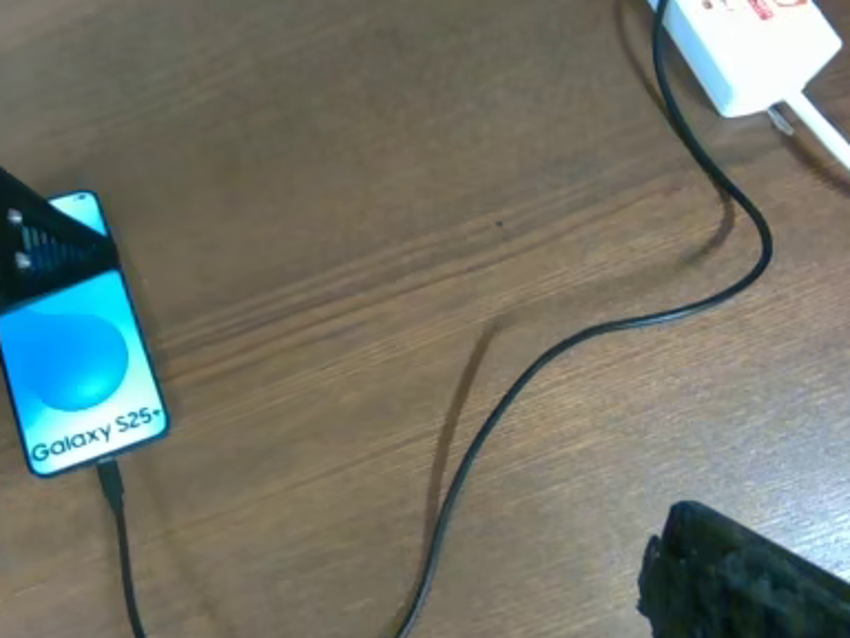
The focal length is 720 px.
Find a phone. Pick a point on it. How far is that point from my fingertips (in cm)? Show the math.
Where the fingertips would meet: pixel (317, 531), depth ~ 9.5 cm
Phone: pixel (87, 399), depth ~ 39.8 cm
Forward = object depth - fingertip depth = 39.8 - 9.5 = 30.3 cm
Right of the fingertips ~ -12.8 cm
Down from the fingertips ~ 3.8 cm
Distance = sqrt(forward**2 + right**2 + down**2) = sqrt(30.3**2 + (-12.8)**2 + 3.8**2) = 33.1 cm
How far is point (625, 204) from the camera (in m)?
0.394
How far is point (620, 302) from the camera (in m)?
0.378
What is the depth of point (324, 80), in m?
0.450
